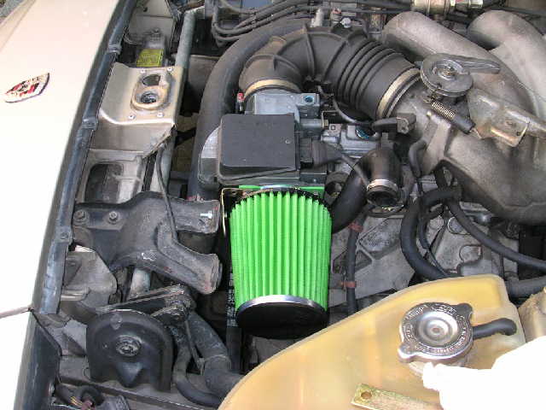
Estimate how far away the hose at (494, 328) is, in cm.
73.0
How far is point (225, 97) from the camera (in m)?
1.107
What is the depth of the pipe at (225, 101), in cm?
115.0
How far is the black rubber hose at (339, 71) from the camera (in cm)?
108.0
